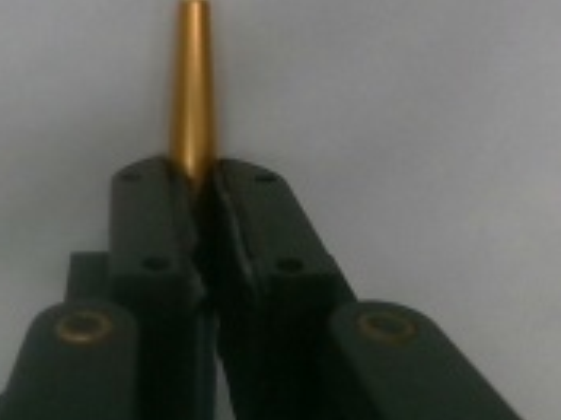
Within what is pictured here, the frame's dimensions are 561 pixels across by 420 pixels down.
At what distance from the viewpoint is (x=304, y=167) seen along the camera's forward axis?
110 mm

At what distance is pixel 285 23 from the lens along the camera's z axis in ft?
0.341

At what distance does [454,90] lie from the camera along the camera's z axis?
11.4 cm

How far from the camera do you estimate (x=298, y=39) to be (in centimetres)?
10.5

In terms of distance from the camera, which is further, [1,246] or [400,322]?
[1,246]

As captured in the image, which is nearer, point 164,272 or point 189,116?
point 164,272

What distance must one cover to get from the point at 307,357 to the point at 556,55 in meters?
0.069

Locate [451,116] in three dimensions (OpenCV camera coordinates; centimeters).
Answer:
(2.5, -1.5, 11.4)

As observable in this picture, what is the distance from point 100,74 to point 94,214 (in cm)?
2.1

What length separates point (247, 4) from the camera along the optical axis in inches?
4.01

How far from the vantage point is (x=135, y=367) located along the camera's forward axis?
2.48 inches

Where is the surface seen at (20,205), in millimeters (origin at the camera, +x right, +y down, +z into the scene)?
(-39, -1, 99)

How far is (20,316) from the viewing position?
102mm

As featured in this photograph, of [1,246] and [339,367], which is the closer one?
[339,367]

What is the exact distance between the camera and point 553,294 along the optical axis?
126 millimetres

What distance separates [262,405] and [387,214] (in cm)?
4.7

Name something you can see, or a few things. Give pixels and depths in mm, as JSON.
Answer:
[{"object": "slim black gold-tipped brush", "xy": [192, 65], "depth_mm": 100}]
